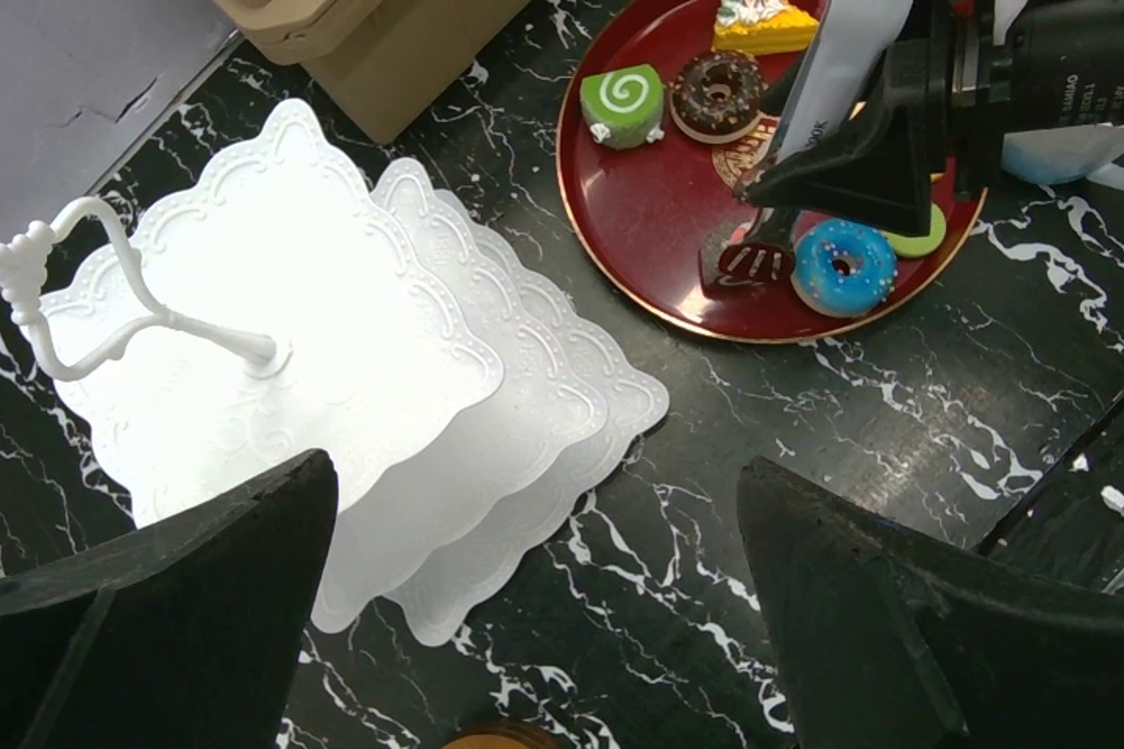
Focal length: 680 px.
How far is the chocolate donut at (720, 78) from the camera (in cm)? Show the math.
Real size: about 6.5 cm
Opposite edges: (717, 52), (717, 144)
Size in the image = 144 - 52 = 92 px
Distance from the camera = focal length * real size / size in the image = 680 * 6.5 / 92 = 48.0 cm
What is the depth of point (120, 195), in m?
0.59
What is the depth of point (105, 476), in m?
0.55
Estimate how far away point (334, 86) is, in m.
0.45
